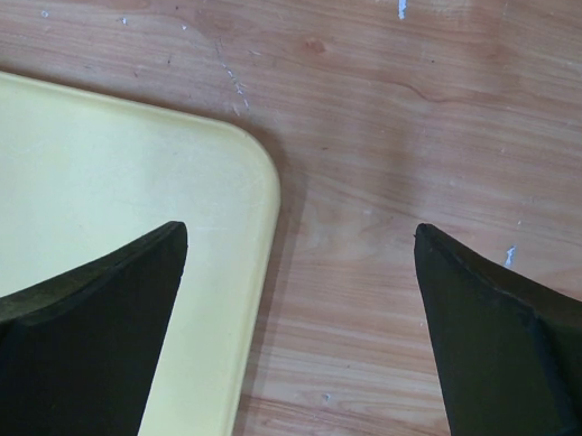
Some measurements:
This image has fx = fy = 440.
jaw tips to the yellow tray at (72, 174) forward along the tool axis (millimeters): 63
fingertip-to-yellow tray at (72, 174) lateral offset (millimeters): left: 119
